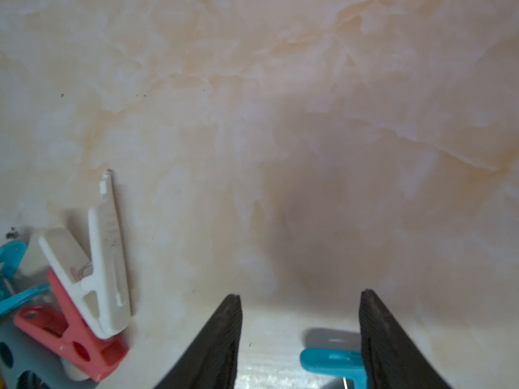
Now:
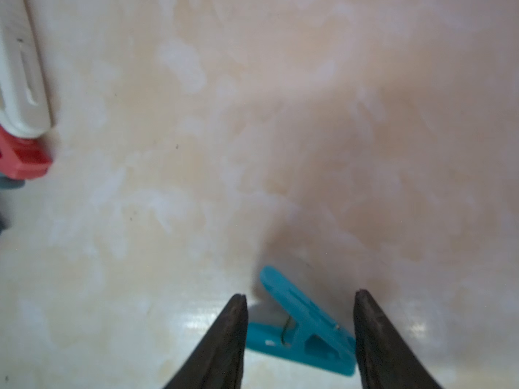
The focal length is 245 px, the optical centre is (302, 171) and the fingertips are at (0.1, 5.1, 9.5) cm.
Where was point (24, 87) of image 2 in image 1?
[115, 292]
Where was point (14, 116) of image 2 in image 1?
[106, 324]
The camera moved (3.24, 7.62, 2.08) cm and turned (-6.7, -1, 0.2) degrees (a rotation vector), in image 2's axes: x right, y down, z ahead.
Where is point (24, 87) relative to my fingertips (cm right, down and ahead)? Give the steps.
In image 1: (115, 292)
Lens distortion: small, but non-square pixels can throw off triangulation
Estimated depth ≈ 10.9 cm
Right of the camera ≈ -12.4 cm
Down from the camera ≈ -3.5 cm
From the fingertips = (right, down, depth) - fingertips = (-12.4, -3.5, 10.9) - (0.1, 5.1, 9.5) = (-12.5, -8.6, 1.4) cm
Between the fingers? no
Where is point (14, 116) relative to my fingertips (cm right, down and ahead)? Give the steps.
In image 1: (106, 324)
Lens distortion: small, but non-square pixels can throw off triangulation
Estimated depth ≈ 10.5 cm
Right of the camera ≈ -12.4 cm
Down from the camera ≈ -2.2 cm
From the fingertips = (right, down, depth) - fingertips = (-12.4, -2.2, 10.5) - (0.1, 5.1, 9.5) = (-12.5, -7.3, 1.0) cm
Between the fingers? no
